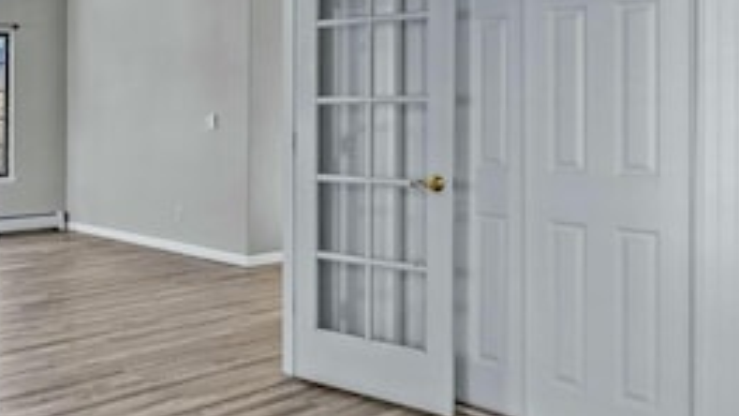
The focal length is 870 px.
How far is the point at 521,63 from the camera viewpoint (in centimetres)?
367

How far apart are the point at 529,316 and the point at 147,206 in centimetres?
526

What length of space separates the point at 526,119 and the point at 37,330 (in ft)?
10.0

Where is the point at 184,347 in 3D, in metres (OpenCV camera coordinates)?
(-1.03, 0.76, 4.74)

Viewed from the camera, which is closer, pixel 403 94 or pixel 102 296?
pixel 403 94

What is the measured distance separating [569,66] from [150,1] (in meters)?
5.60

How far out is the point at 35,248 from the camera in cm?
782

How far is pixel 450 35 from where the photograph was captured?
12.0ft

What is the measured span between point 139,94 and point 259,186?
184 cm

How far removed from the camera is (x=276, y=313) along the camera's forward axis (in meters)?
5.65

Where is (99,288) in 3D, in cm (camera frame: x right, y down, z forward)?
(-199, 59, 620)

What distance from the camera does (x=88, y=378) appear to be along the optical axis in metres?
4.10

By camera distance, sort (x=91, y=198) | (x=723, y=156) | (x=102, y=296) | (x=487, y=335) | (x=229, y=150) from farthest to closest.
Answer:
(x=91, y=198)
(x=229, y=150)
(x=102, y=296)
(x=487, y=335)
(x=723, y=156)

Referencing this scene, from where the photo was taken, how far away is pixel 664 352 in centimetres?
340

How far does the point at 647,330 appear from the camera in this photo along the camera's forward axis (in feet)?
11.3

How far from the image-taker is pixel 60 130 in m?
9.02

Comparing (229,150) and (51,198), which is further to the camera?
(51,198)

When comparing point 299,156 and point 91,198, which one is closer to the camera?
point 299,156

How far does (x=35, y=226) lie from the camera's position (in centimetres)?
885

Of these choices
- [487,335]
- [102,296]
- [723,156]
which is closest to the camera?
[723,156]

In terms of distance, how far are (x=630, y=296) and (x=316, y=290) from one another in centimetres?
146

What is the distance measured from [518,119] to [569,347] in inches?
36.3

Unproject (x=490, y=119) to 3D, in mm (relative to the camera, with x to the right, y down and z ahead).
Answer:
(493, -387, 3810)
